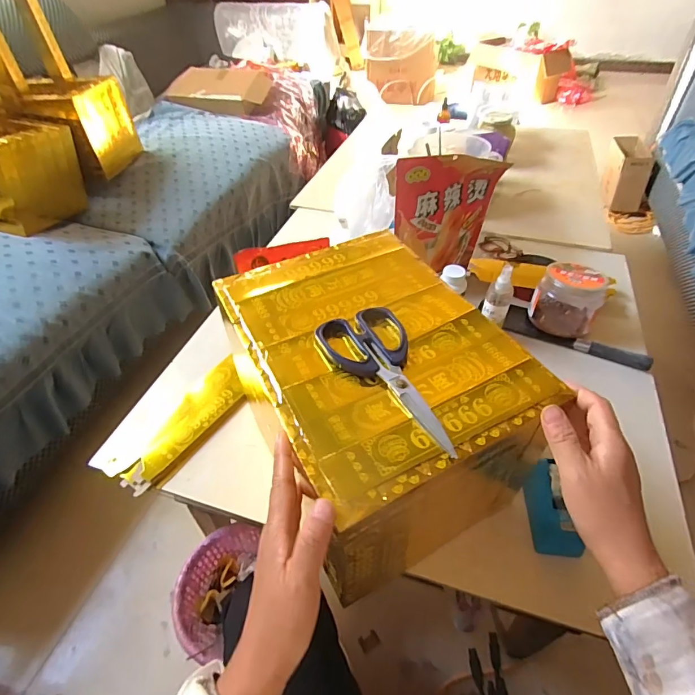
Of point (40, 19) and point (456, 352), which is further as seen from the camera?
point (40, 19)

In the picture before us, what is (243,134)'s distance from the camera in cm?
166.5

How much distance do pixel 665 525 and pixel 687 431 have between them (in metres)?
0.879

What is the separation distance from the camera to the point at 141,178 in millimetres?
1396

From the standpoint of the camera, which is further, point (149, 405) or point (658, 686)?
point (149, 405)

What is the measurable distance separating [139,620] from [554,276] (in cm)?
113.4

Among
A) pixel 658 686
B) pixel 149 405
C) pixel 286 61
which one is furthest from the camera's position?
pixel 286 61

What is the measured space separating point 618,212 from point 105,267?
7.212ft

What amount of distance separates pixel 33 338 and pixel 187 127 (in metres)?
1.077

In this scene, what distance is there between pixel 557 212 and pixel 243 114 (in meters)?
1.437

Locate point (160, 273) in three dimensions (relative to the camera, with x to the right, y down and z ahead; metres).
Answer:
(-0.564, -0.224, 1.284)

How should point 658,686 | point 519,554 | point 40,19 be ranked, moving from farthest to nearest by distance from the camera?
1. point 40,19
2. point 519,554
3. point 658,686

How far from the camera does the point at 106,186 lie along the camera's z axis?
1363 millimetres

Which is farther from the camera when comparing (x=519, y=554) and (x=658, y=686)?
(x=519, y=554)

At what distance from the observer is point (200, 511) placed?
864 millimetres

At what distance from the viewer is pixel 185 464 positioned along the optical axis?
60.9 centimetres

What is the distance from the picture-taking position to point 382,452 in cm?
35.6

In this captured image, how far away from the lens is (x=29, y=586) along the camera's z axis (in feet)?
3.294

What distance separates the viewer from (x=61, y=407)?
41.59 inches

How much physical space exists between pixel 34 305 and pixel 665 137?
246.2cm

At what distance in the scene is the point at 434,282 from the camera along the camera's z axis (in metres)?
0.515

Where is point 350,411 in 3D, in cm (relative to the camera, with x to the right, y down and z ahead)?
(0.2, 5.9, 38.9)

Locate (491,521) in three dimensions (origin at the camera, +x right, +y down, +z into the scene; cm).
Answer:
(18.7, 22.6, 55.2)
